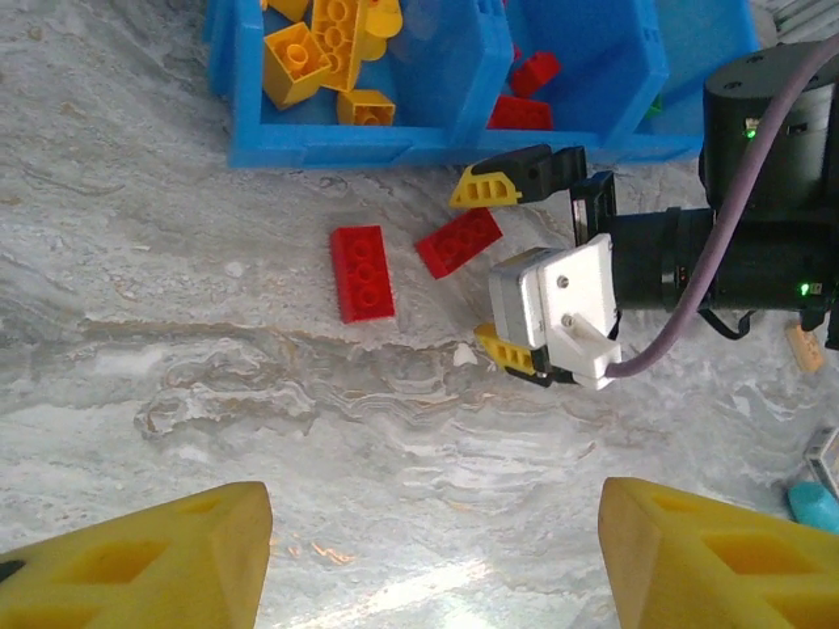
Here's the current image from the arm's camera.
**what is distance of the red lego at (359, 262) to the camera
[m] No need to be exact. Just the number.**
0.35

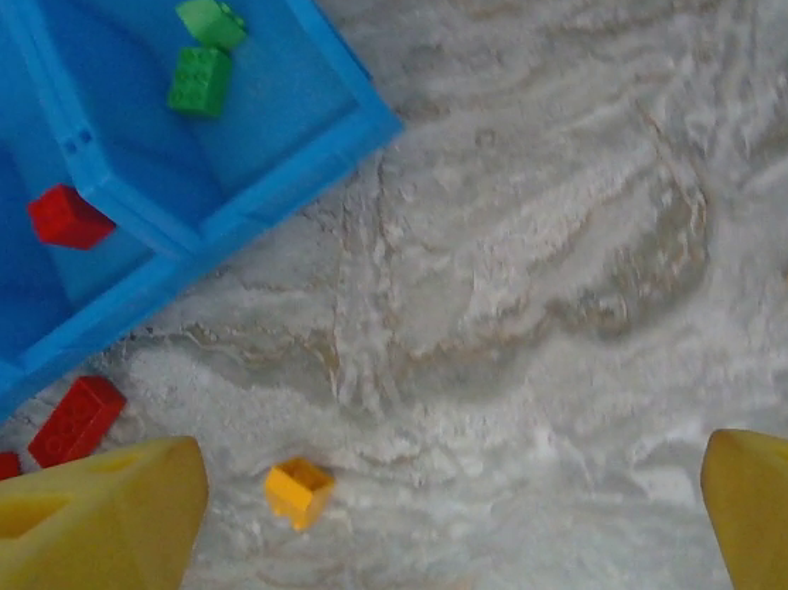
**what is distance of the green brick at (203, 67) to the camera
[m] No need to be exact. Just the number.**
0.40

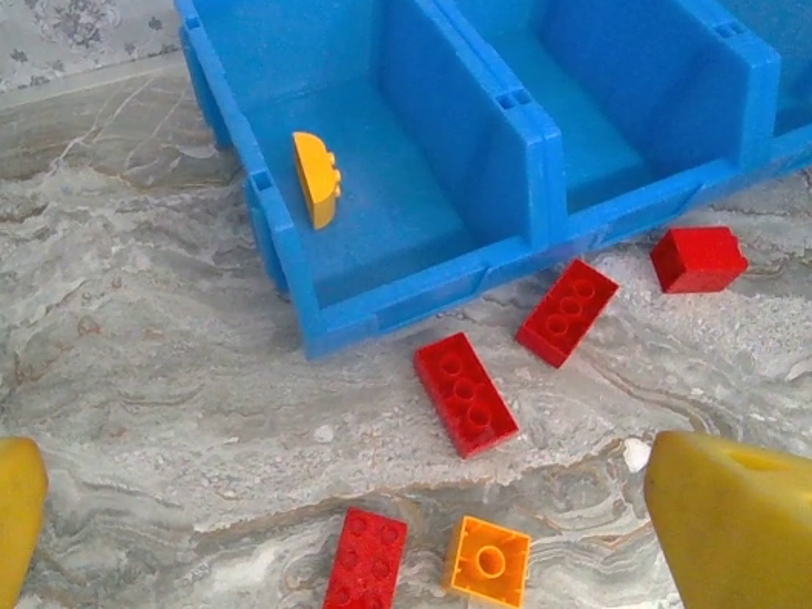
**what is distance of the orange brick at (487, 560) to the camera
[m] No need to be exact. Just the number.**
0.28

